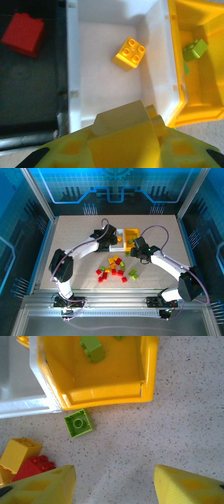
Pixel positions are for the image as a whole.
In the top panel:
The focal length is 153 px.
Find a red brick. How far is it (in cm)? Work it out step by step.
Pixel: (23, 33)
Edges: (17, 51), (30, 16)
Span in the image = √((30 - 17)² + (51 - 16)²) = 37 px
Physical span ≈ 4.5 cm
Depth = focal length · physical span / span in the image = 153 · 4.5 / 37 = 18.6 cm
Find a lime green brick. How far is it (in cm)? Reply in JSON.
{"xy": [194, 48], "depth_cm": 25.3}
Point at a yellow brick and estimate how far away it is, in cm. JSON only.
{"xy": [128, 131], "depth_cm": 6.4}
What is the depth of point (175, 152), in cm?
6.5
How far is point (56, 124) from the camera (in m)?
0.20
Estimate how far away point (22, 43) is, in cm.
17.2
